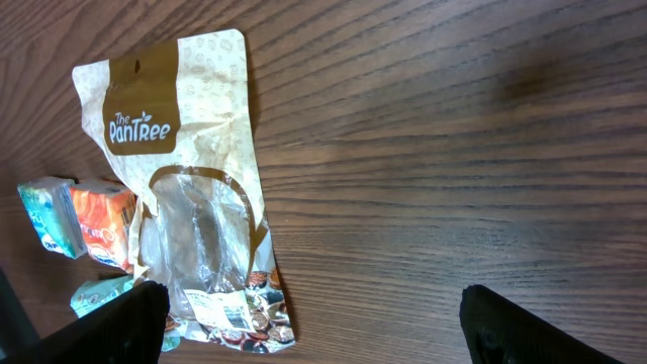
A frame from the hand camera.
What would it take, sideways and vertically, for the arm to point at the white sticker near <220, 309> (centimetres)? Roughly is fine. Positive means left and down.
Answer:
[7, 11]
What is the projected distance from the fingertips to the white sticker near <220, 309> along the approach direction (centimetres)? Roughly is fine.
Answer:
10
